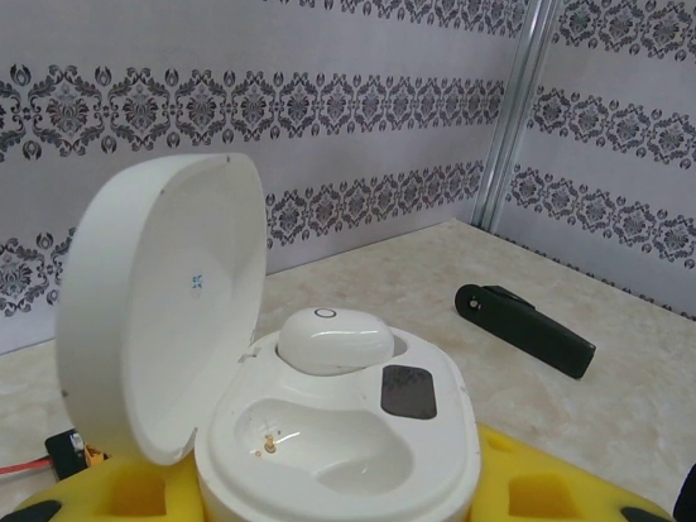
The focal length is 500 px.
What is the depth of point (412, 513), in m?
0.06
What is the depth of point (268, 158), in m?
0.55
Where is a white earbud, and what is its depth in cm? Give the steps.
Location: (324, 341)
Opposite edges: (278, 341), (393, 341)
Size in pixels = 393 − 278 = 115 px
True size ≈ 2.0 cm
Distance from the camera = focal length × true size / size in pixels = 500 × 2.0 / 115 = 8.7 cm
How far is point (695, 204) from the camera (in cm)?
69.7
